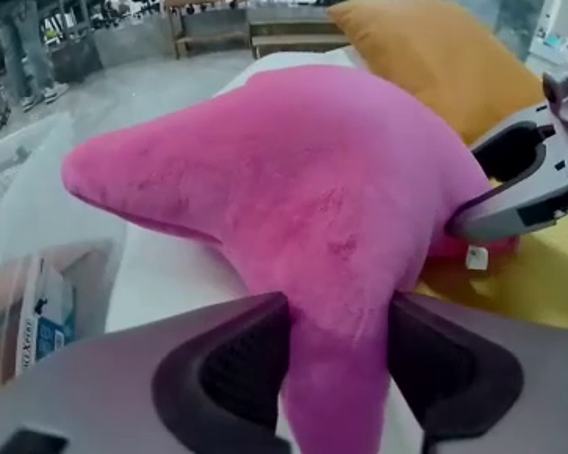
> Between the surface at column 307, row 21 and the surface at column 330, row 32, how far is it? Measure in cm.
21.1 cm
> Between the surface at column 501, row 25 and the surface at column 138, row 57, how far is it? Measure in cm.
290.8 cm
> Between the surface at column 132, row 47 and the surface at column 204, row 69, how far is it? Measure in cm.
112.2 cm
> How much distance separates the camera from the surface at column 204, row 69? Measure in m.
1.287 m
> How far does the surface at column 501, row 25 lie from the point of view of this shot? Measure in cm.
72.7 cm
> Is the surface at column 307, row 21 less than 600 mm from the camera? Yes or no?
No
